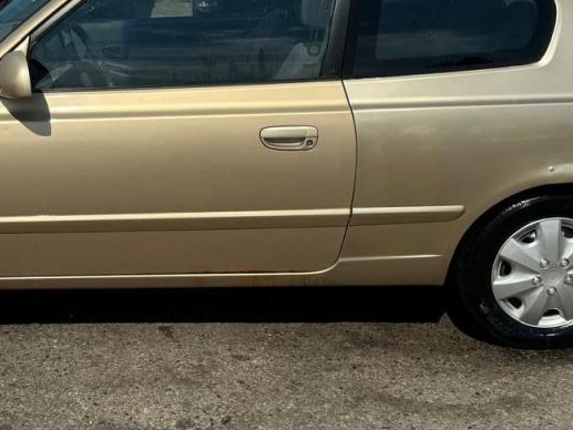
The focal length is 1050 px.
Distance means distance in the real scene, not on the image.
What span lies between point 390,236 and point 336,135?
0.45 metres

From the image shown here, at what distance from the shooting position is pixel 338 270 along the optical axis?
156 inches

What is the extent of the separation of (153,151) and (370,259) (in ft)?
3.00

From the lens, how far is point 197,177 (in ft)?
12.2

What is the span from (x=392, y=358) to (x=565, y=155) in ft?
3.22

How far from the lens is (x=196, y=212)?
3779 millimetres

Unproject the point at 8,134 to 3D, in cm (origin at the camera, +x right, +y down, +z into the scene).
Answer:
(-98, -28, 365)

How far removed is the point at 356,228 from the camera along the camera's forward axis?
3.87 m

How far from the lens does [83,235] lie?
149 inches

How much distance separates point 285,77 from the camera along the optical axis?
3.77 meters

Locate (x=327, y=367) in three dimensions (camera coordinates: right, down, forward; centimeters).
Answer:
(15, 57, 396)

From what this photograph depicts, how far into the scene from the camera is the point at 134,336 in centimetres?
416

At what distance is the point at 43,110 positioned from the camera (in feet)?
12.0

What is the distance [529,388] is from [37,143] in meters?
1.96

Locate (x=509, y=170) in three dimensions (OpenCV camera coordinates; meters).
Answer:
(0.79, -0.16, 3.84)

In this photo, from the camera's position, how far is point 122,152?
368cm

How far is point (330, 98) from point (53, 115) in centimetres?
98

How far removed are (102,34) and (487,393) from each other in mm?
1884
